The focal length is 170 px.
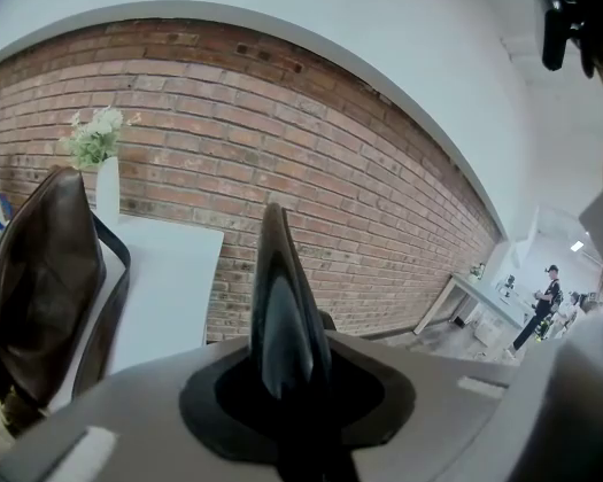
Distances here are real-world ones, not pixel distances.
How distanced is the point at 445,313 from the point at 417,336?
754 mm

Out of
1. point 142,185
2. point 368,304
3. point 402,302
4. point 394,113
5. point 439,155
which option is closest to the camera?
point 142,185

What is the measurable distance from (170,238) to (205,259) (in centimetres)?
14.8

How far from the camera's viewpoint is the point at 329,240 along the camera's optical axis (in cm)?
74.8

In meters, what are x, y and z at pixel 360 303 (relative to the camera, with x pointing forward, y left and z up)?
(1.019, -0.368, -0.390)

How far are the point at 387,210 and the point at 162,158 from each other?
3.038 ft

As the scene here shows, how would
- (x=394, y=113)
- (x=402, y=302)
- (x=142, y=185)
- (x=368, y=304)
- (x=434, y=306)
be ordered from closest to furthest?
(x=142, y=185), (x=394, y=113), (x=368, y=304), (x=402, y=302), (x=434, y=306)

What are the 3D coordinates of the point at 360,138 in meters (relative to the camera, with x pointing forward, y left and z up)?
(0.601, -0.227, 0.397)

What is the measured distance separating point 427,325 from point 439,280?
2.704 ft

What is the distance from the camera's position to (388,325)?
1303 mm

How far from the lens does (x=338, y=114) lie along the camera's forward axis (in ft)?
1.78

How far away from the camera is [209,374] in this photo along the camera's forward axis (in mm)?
54

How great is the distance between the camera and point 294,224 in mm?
667

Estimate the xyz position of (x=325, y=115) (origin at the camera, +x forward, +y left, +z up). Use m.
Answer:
(0.532, -0.087, 0.440)

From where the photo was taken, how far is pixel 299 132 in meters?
0.53

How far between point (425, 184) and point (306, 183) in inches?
26.44

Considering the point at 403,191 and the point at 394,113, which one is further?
the point at 403,191

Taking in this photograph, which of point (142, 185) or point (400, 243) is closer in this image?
point (142, 185)

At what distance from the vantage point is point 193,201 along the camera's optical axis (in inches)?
20.33

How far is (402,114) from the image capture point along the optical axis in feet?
1.97

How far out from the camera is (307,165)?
0.59 meters

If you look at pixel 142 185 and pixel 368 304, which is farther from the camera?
pixel 368 304

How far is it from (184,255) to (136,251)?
0.391 ft
